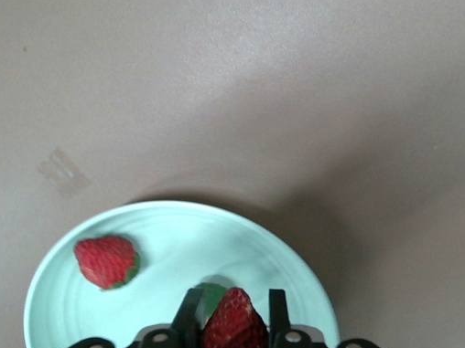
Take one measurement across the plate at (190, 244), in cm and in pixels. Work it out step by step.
Physical size ~ 16.9 cm
Opposite edges: (30, 287), (311, 271)
Apparent size = sqrt((311 - 30)**2 + (287 - 271)**2) = 281 px
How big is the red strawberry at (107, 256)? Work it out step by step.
Physical size ~ 3.0 cm
Opposite edges: (101, 237), (117, 286)
Apparent size = sqrt((117 - 101)**2 + (286 - 237)**2) = 52 px
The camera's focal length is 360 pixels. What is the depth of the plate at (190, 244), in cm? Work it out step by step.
Distance from the camera = focal length * physical size / apparent size = 360 * 16.9 / 281 = 21.7 cm
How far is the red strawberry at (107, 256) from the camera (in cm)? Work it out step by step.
Distance from the camera = focal length * physical size / apparent size = 360 * 3.0 / 52 = 20.8 cm
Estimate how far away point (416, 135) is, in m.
0.203
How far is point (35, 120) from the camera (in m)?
0.214
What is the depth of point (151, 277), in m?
0.232
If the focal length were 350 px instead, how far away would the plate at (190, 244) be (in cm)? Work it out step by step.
Distance from the camera = focal length * physical size / apparent size = 350 * 16.9 / 281 = 21.0 cm
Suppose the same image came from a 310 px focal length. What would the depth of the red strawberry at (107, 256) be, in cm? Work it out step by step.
Distance from the camera = focal length * physical size / apparent size = 310 * 3.0 / 52 = 17.9 cm
